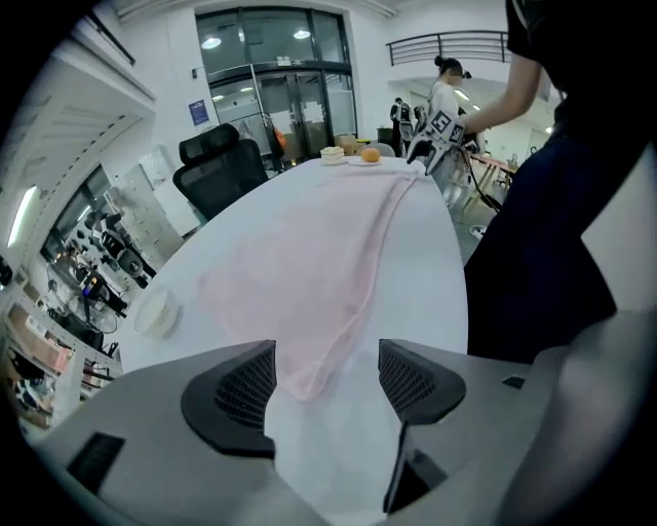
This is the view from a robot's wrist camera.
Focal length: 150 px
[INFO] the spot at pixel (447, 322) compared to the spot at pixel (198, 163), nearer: The spot at pixel (447, 322).
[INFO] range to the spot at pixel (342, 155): 0.655 metres.
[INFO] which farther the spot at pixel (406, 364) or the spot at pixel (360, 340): The spot at pixel (360, 340).
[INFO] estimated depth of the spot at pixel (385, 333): 0.156 metres.
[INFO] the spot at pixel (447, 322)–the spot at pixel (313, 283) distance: 0.177 metres.
